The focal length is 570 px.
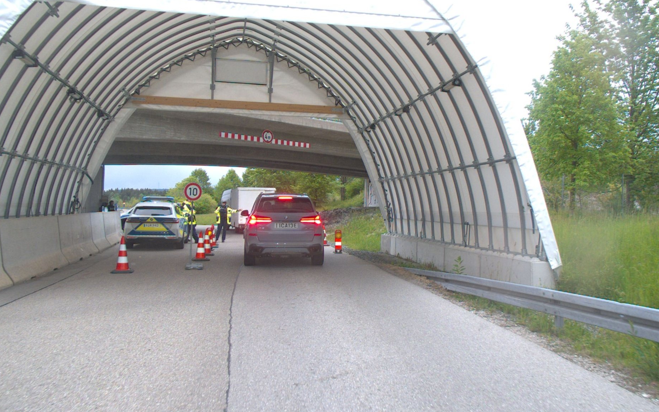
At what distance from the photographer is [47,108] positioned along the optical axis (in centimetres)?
1270

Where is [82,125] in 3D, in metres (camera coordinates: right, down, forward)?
(-6.74, -2.09, 15.75)

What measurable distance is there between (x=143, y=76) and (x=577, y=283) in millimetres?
13838

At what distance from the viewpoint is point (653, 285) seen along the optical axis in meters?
8.17

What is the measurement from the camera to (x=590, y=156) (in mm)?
19986

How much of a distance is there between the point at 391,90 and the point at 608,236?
257 inches

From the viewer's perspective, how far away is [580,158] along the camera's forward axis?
20.7 metres

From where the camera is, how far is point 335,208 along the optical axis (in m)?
53.2

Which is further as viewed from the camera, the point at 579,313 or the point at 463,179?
the point at 463,179

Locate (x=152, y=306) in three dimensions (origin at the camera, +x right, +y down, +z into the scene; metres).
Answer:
(-2.63, 1.42, 8.56)

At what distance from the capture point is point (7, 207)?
12.6m

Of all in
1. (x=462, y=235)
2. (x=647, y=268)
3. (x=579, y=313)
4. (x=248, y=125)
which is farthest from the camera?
(x=248, y=125)

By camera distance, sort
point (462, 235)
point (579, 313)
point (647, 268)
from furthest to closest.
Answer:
point (462, 235)
point (647, 268)
point (579, 313)

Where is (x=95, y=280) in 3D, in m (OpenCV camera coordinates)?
(-4.54, 1.38, 11.23)

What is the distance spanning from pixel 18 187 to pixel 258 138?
19972mm

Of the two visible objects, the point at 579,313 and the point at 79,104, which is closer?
the point at 579,313

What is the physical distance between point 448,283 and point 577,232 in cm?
294

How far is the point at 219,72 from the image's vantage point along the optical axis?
19105mm

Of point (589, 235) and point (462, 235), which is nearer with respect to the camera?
point (589, 235)

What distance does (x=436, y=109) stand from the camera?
13.4 m

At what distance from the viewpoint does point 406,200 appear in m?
18.1

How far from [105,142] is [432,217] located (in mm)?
10569

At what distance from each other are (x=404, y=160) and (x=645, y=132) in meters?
13.7
